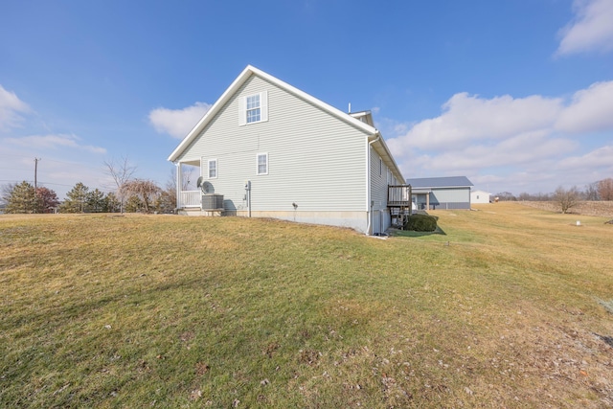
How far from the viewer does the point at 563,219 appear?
30.0m

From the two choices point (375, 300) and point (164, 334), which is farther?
point (375, 300)

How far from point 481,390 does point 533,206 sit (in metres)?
61.7

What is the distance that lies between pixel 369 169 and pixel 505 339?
7947 mm

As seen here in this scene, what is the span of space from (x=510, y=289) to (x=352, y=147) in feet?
24.4

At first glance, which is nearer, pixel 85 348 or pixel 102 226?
pixel 85 348

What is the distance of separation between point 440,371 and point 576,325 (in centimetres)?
335

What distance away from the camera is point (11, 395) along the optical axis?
2322 millimetres

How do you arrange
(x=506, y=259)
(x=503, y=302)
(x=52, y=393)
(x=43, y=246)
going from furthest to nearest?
(x=506, y=259), (x=43, y=246), (x=503, y=302), (x=52, y=393)

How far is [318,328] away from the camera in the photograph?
369cm

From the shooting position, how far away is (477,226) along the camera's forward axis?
2000 centimetres

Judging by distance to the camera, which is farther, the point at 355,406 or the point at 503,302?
the point at 503,302

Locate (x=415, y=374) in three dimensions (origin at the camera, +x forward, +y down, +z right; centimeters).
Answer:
(285, 196, 126)

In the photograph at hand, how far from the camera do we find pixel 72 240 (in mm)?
6539

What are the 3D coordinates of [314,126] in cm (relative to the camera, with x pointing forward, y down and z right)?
(1169, -368, 39)

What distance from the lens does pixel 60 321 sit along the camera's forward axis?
345 centimetres

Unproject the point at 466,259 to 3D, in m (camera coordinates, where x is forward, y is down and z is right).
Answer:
(7.80, 1.73, 5.08)

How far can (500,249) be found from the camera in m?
9.90

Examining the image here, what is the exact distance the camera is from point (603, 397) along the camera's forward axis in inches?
102

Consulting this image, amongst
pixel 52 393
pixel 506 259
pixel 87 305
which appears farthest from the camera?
pixel 506 259

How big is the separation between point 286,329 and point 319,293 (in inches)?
52.6

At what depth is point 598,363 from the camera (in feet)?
10.5

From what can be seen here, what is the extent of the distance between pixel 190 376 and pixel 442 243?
10.1 metres
